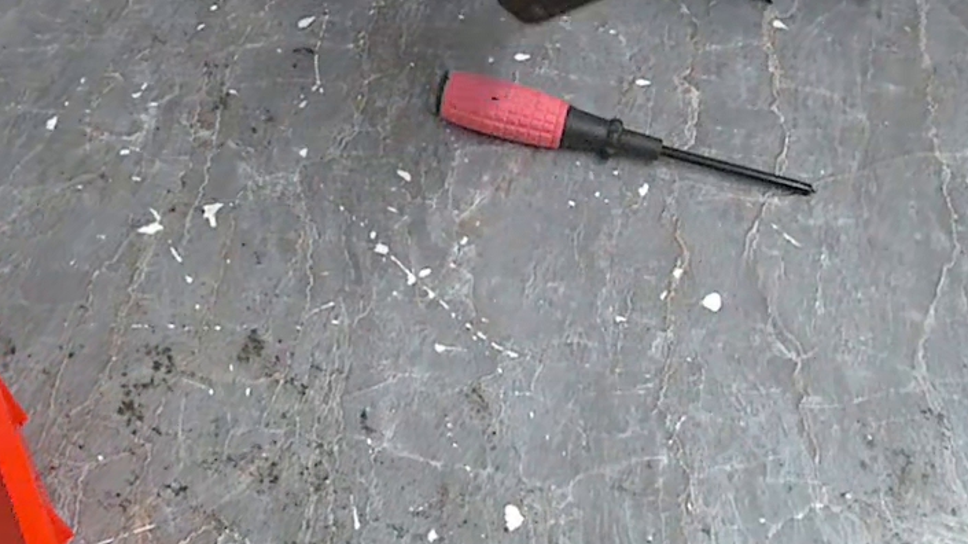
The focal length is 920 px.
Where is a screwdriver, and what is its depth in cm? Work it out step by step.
Pixel: (488, 106)
Opposite edges: (441, 93), (808, 194)
Size in pixels = sqrt((808 - 441)^2 + (194 - 93)^2) = 381 px
Actual size: about 15.8 cm
Depth = focal length * actual size / size in pixels = 920 * 15.8 / 381 = 38.2 cm
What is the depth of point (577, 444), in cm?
32.2
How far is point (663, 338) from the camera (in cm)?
34.6
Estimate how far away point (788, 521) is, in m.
0.306
